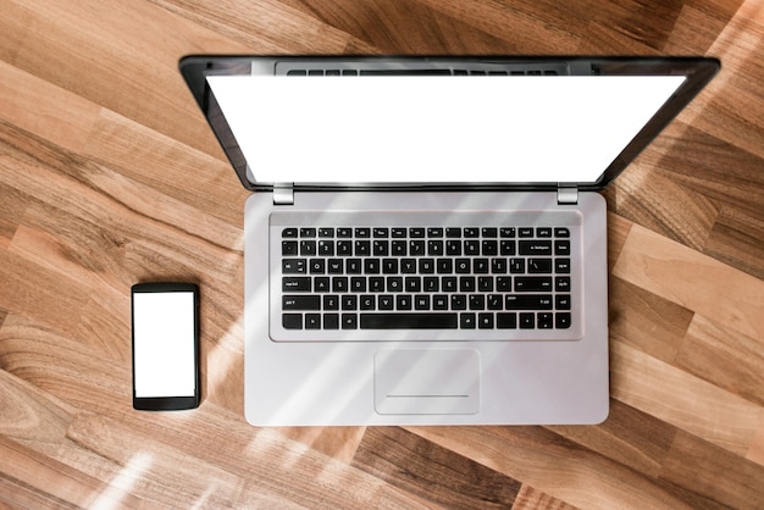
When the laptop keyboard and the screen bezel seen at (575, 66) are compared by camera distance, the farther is the laptop keyboard.
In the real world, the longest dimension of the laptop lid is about 38 centimetres.
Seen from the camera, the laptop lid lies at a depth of 73 centimetres.
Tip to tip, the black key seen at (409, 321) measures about 9 centimetres.
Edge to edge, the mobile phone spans 6 centimetres.
